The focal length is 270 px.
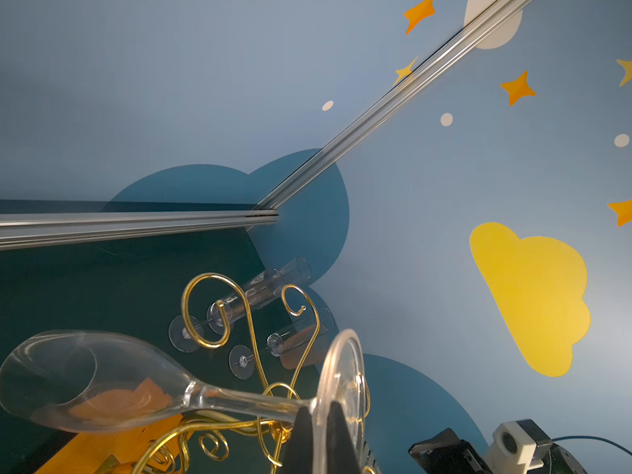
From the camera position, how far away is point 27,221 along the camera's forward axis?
0.341 m

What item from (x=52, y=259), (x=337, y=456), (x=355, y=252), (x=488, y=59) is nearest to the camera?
(x=337, y=456)

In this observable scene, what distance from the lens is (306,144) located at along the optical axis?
642 millimetres

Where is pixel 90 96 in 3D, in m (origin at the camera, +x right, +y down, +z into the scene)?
(-0.226, -0.131, 0.284)

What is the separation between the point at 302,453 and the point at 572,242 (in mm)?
712

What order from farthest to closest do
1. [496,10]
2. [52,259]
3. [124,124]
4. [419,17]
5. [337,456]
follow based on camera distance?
1. [496,10]
2. [419,17]
3. [52,259]
4. [124,124]
5. [337,456]

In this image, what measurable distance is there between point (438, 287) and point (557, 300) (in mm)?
233

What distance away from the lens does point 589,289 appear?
549 millimetres

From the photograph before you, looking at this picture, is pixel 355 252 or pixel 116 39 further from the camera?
pixel 355 252

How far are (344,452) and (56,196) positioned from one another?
48.8 cm

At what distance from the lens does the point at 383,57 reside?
48.5cm

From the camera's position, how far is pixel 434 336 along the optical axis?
0.685m

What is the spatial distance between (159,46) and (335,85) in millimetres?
286

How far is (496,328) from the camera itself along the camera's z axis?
2.054 feet

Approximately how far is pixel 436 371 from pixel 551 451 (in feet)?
1.298

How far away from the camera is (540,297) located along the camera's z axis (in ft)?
1.916

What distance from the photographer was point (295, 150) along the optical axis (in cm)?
63.7

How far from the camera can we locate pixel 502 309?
0.616m

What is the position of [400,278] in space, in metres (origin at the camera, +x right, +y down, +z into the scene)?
(0.218, 0.106, 0.701)

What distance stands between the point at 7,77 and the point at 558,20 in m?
0.785

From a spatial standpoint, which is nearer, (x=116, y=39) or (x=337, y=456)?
(x=337, y=456)

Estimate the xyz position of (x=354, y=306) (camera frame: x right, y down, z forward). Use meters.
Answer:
(0.109, 0.189, 0.763)

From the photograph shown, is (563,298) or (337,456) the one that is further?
(563,298)
